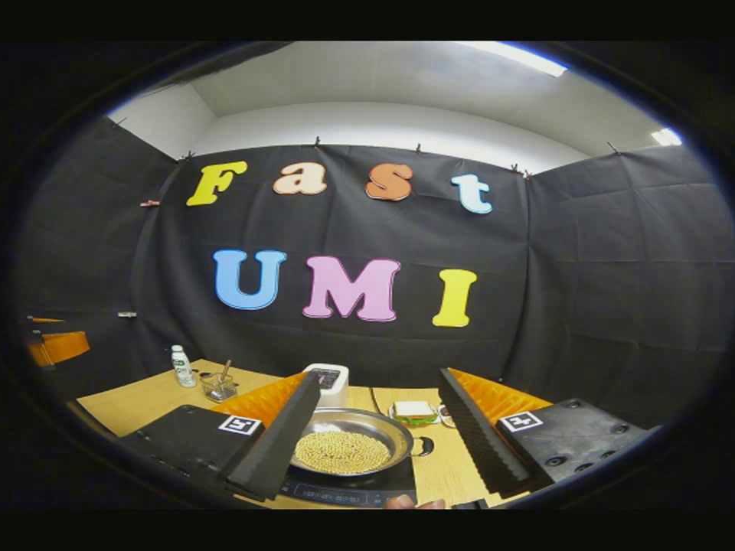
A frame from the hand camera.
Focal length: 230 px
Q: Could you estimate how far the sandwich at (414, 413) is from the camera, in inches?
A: 20.5 inches
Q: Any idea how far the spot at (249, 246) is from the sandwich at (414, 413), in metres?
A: 0.941 metres
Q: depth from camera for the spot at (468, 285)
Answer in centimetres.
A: 88.0 centimetres
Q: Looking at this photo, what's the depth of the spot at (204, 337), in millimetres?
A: 839 millimetres
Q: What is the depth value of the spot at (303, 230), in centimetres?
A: 90.2 centimetres
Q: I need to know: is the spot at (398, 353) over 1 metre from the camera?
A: No
